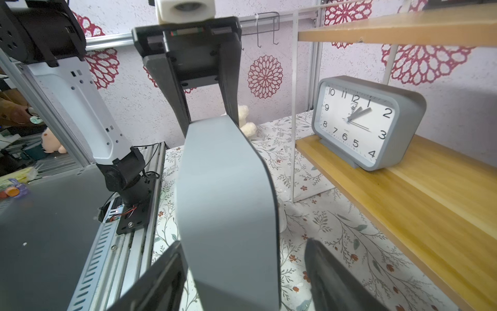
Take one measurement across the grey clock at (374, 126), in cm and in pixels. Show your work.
True size ≈ 15.1 cm
Edge pixels: (313, 112), (412, 136)
Size in pixels = √((412 - 313)² + (136 - 112)²) = 102 px
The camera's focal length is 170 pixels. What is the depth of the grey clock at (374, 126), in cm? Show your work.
Depth = focal length × true size / size in pixels = 170 × 15.1 / 102 = 25.2 cm
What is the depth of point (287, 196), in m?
0.45
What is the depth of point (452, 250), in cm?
16.5
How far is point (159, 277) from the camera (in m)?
0.07
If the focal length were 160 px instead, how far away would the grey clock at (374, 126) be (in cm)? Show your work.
Depth = focal length × true size / size in pixels = 160 × 15.1 / 102 = 23.7 cm
